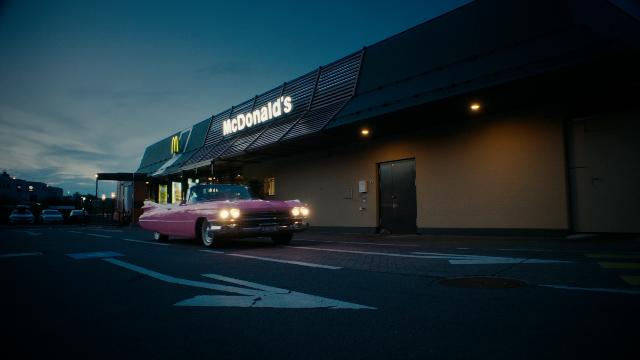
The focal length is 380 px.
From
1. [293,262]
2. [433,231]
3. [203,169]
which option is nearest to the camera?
[293,262]

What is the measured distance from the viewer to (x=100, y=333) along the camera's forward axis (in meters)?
2.87

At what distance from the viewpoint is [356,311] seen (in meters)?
3.32

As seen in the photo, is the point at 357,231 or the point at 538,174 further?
the point at 357,231

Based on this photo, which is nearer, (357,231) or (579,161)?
(579,161)

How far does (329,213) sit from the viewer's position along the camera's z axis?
16906mm

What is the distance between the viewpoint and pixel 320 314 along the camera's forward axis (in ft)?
10.7

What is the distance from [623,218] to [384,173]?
7489 millimetres

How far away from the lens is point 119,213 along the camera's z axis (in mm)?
29406

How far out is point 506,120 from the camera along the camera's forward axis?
11305 millimetres

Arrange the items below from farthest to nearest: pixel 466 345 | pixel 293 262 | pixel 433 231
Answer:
pixel 433 231 > pixel 293 262 > pixel 466 345

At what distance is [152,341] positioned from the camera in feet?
8.78

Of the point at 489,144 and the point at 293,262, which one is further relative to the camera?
the point at 489,144

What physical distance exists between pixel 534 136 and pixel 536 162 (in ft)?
2.42

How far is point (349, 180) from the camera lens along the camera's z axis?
52.6 feet

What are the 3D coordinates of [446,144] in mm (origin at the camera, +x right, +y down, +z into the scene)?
(4233, -1188, 12758)

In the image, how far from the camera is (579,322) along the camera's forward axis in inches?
109

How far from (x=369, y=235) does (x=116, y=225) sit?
80.6 feet

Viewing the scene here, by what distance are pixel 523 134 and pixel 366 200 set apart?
624 cm

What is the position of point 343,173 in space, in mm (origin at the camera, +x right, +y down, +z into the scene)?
(1007, -279, 16344)

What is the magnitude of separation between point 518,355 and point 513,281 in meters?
2.30

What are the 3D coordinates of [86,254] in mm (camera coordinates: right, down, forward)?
(-4909, 1566, 8016)

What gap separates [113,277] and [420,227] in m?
10.4
